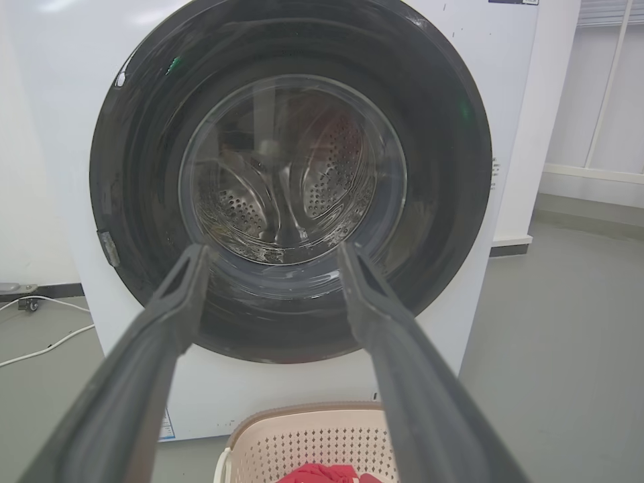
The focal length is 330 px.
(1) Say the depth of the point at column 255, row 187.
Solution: Depth: 45.9 cm.
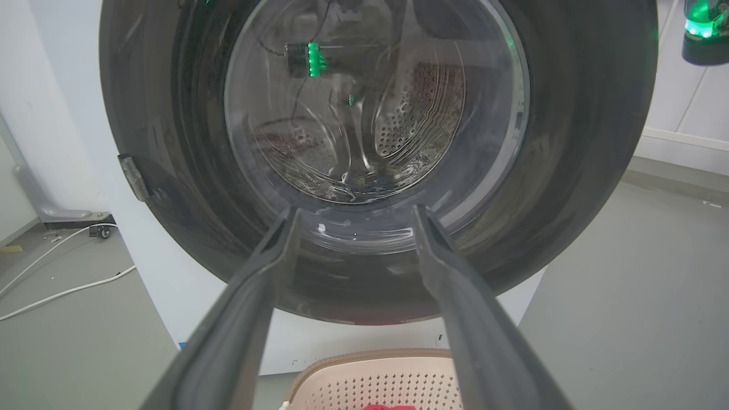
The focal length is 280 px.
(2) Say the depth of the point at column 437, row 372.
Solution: Depth: 43.4 cm.
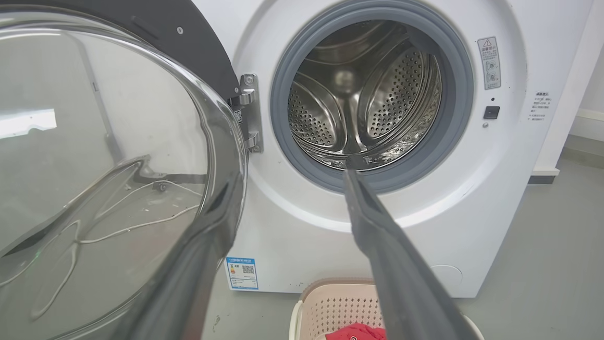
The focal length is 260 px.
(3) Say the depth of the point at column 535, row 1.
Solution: Depth: 33.3 cm.
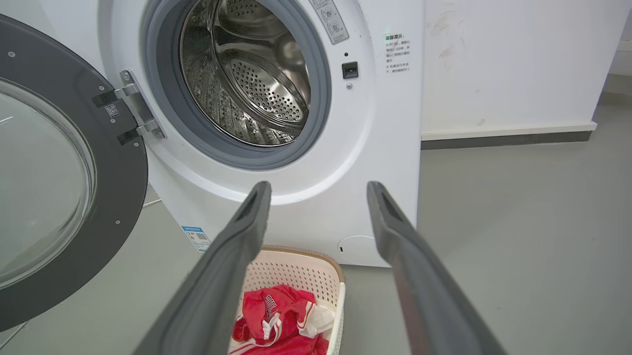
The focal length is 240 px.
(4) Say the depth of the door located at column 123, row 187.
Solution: Depth: 45.7 cm.
